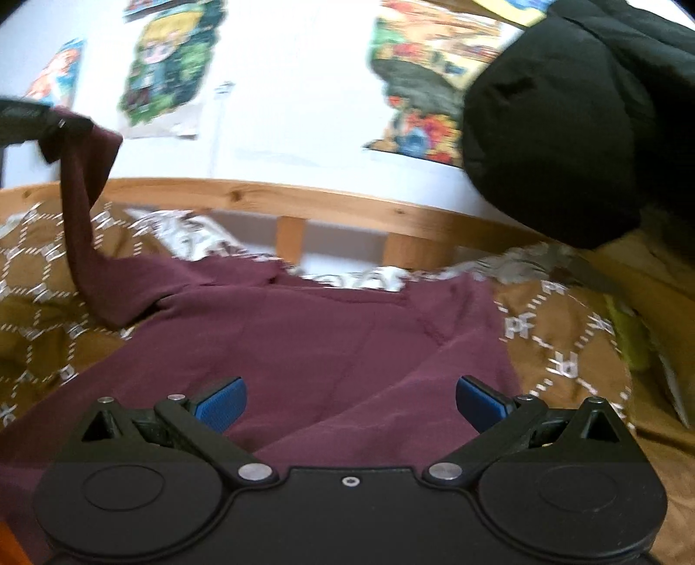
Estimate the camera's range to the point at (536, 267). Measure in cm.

I'd say 40.3 cm.

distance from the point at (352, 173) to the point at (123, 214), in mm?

Best guess: 422 mm.

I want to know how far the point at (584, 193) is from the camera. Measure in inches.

Close to 10.0 in.

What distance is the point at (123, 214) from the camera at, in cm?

Maybe 43.4 cm.

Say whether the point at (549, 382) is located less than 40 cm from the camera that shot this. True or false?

True

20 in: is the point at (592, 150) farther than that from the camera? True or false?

False

